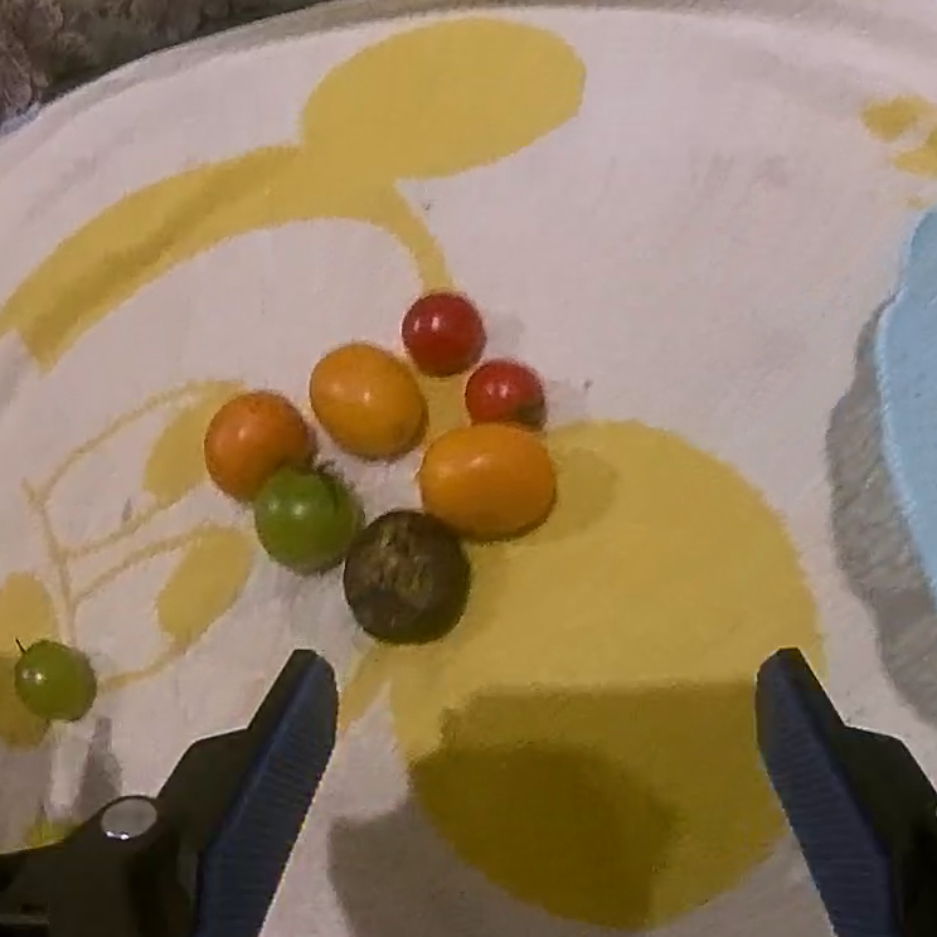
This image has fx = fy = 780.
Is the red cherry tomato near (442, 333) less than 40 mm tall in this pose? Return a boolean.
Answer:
True
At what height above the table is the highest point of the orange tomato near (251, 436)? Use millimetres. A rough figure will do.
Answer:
30 mm.
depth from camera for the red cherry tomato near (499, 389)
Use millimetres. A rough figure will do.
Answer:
249 mm.
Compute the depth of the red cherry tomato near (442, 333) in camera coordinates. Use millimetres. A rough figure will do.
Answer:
265 mm.
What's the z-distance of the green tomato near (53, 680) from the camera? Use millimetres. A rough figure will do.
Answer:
234 mm.
